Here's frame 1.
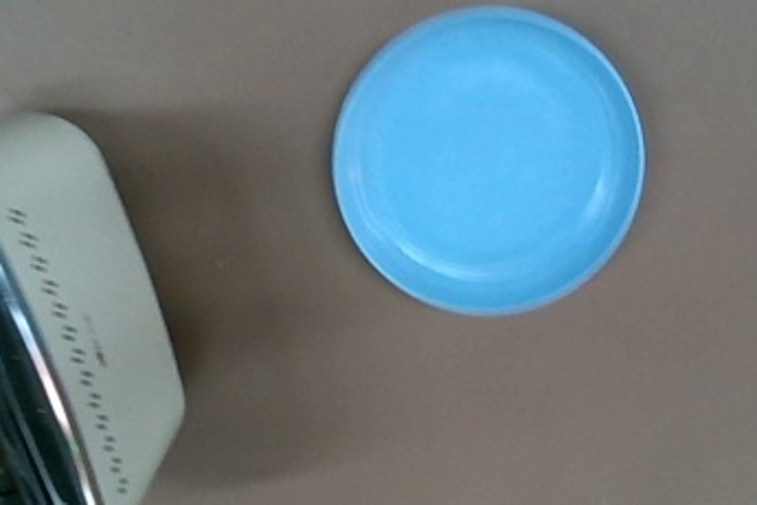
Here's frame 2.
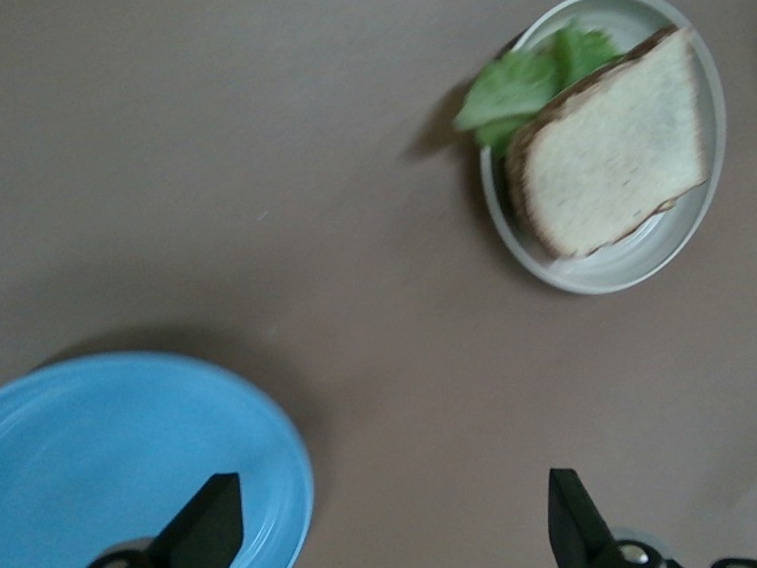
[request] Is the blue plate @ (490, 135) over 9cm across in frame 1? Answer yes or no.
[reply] Yes
